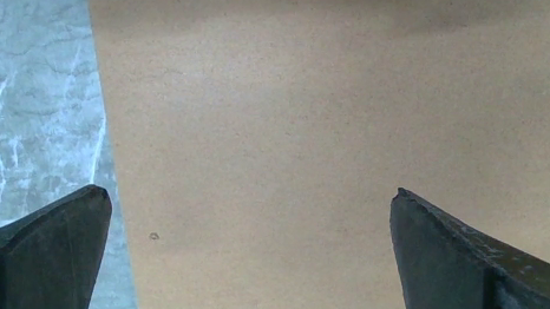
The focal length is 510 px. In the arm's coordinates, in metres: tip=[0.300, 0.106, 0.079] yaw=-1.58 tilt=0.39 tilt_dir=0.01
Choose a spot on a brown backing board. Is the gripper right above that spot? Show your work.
Brown backing board: at (458, 26)
Spot straight below the gripper: (255, 97)
Offset right in the image ≈ 0.078 m
Offset up in the image ≈ 0.032 m
Image right, in the arm's axes = (cos(yaw), sin(yaw)) = (cos(-1.58), sin(-1.58)) = (-0.009, -1.000)
Image up, in the arm's axes = (-sin(yaw), cos(yaw)) = (1.000, -0.009)
Move = offset right · image right + offset up · image up = 0.078 · (-0.009, -1.000) + 0.032 · (1.000, -0.009) = (0.031, -0.078) m
Goal = tip + move = (0.300, 0.106) + (0.031, -0.078) = (0.331, 0.028) m
Length of the move = √(0.031² + (-0.078)²) = 0.084 m
Lined up (within 0.02 m)? 0.084 ≥ 0.02, so no
